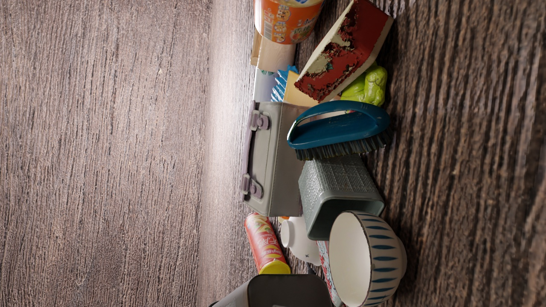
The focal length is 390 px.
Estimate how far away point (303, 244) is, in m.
0.691
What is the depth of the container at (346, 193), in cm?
56.6
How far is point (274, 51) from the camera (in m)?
0.861
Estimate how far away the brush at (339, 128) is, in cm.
51.9
